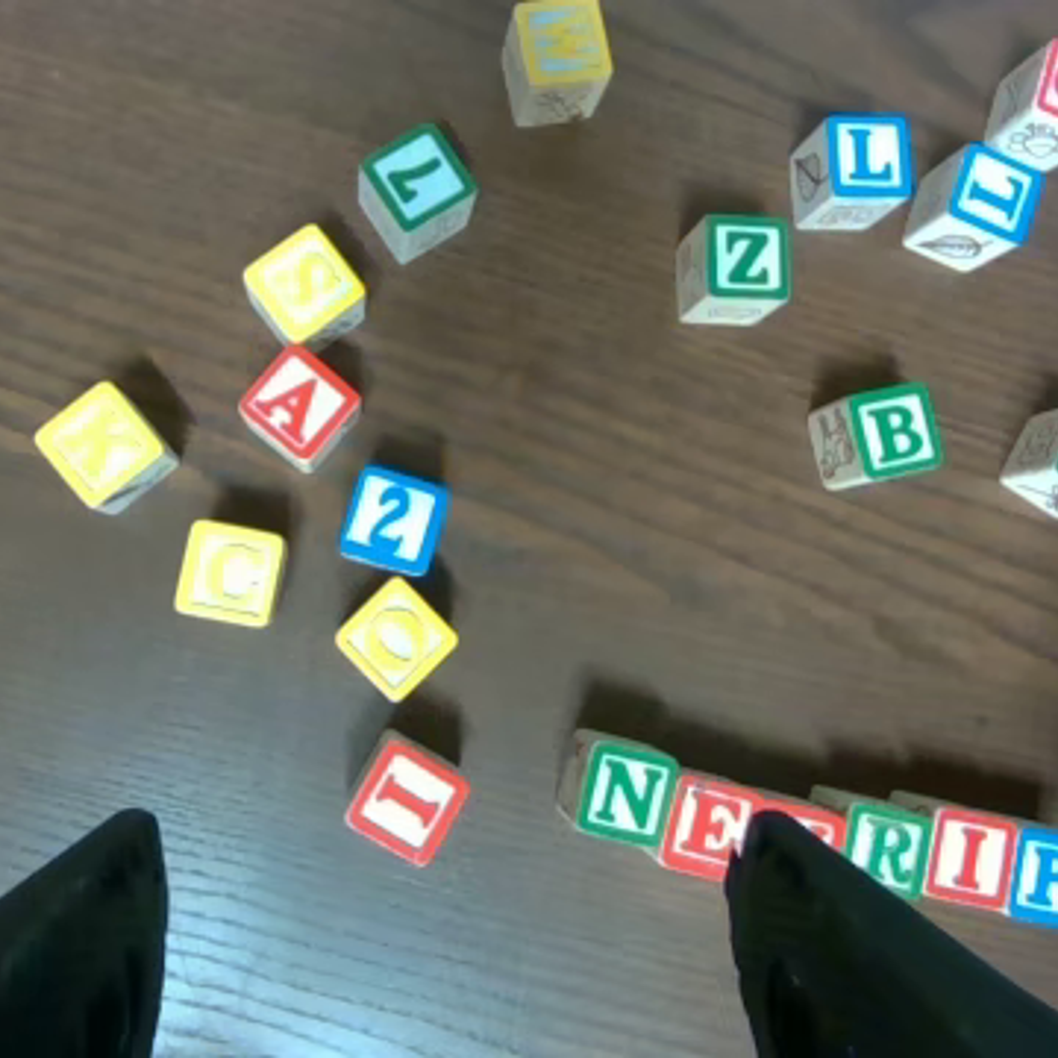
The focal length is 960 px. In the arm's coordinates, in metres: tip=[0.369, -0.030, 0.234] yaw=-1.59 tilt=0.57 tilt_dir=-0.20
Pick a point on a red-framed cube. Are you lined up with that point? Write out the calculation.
Red-framed cube: at (301, 407)
Where the gripper would land: (357, 696)
Offset right in the image ≈ -0.022 m
Offset up in the image ≈ 0.095 m
Image right, in the arm's axes = (cos(yaw), sin(yaw)) = (cos(-1.59), sin(-1.59)) = (-0.019, -1.000)
Image up, in the arm's axes = (-sin(yaw), cos(yaw)) = (1.000, -0.019)
Move = offset right × image right + offset up × image up = -0.022 × (-0.019, -1.000) + 0.095 × (1.000, -0.019) = (0.095, 0.020) m
New position = tip + move = (0.369, -0.030) + (0.095, 0.020) = (0.464, -0.010) m
Length of the move = √(0.095² + 0.020²) = 0.097 m
Lined up (within 0.02 m)? 0.097 ≥ 0.02, so no
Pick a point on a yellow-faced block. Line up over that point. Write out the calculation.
Yellow-faced block: at (398, 642)
Where the gripper would land: (357, 696)
Offset right in the image ≈ 0.012 m
Offset up in the image ≈ 0.020 m
Image right, in the arm's axes = (cos(yaw), sin(yaw)) = (cos(-1.59), sin(-1.59)) = (-0.019, -1.000)
Image up, in the arm's axes = (-sin(yaw), cos(yaw)) = (1.000, -0.019)
Move = offset right × image right + offset up × image up = 0.012 × (-0.019, -1.000) + 0.020 × (1.000, -0.019) = (0.020, -0.012) m
New position = tip + move = (0.369, -0.030) + (0.020, -0.012) = (0.389, -0.042) m
Length of the move = √(0.020² + (-0.012)²) = 0.023 m
Already lined up (within 0.02 m)? 0.023 ≥ 0.02, so no
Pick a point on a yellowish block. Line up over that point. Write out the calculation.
Yellowish block: at (301, 280)
Where the gripper would land: (357, 696)
Offset right in the image ≈ -0.023 m
Offset up in the image ≈ 0.137 m
Image right, in the arm's axes = (cos(yaw), sin(yaw)) = (cos(-1.59), sin(-1.59)) = (-0.019, -1.000)
Image up, in the arm's axes = (-sin(yaw), cos(yaw)) = (1.000, -0.019)
Move = offset right × image right + offset up × image up = -0.023 × (-0.019, -1.000) + 0.137 × (1.000, -0.019) = (0.137, 0.020) m
New position = tip + move = (0.369, -0.030) + (0.137, 0.020) = (0.506, -0.010) m
Length of the move = √(0.137² + 0.020²) = 0.138 m
Already lined up (within 0.02 m)? 0.138 ≥ 0.02, so no
